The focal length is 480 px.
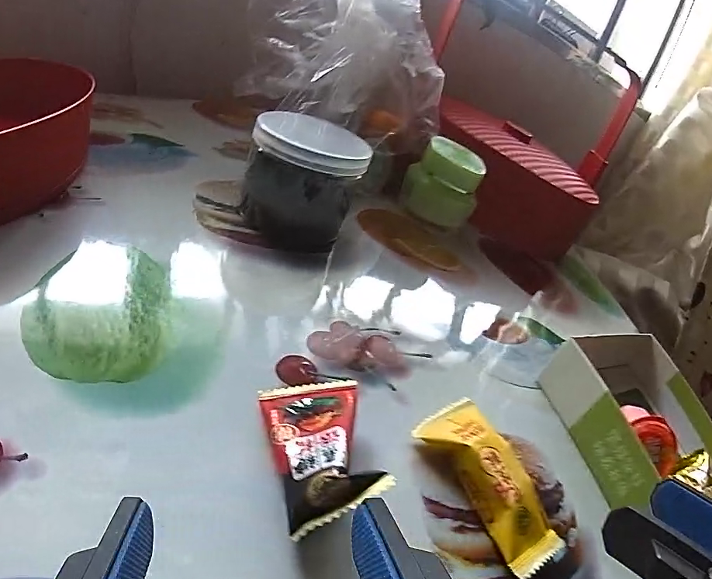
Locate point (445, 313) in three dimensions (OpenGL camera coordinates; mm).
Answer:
(54, -13, -287)

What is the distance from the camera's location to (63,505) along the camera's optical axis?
0.116 m

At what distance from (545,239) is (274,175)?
10.87 inches

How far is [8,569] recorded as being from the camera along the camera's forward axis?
0.092 m

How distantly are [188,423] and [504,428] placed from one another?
0.511 feet

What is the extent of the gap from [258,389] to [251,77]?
0.942 ft

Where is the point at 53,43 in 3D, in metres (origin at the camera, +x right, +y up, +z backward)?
(-0.274, 0.267, -0.363)

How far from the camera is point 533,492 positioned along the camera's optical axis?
7.06 inches

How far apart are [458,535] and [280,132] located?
21.8 cm

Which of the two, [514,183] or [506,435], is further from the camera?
[514,183]

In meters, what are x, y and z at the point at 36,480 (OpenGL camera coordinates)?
(-0.101, -0.058, -0.118)

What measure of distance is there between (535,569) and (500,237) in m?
0.310

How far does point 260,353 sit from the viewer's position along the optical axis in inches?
7.90

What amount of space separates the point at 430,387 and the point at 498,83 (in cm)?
48.7

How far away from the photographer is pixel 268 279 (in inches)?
9.62

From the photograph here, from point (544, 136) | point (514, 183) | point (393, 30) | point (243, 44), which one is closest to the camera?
point (393, 30)

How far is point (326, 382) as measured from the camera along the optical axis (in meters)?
0.203

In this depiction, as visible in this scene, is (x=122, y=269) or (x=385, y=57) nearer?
(x=122, y=269)

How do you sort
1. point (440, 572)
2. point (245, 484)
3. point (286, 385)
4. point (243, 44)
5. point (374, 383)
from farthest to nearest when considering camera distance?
point (243, 44) → point (374, 383) → point (286, 385) → point (245, 484) → point (440, 572)

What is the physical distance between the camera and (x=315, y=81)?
0.323 metres

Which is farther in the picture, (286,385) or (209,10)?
(209,10)

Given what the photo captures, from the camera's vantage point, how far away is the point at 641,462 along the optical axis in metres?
0.206

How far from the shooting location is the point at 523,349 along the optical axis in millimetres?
294
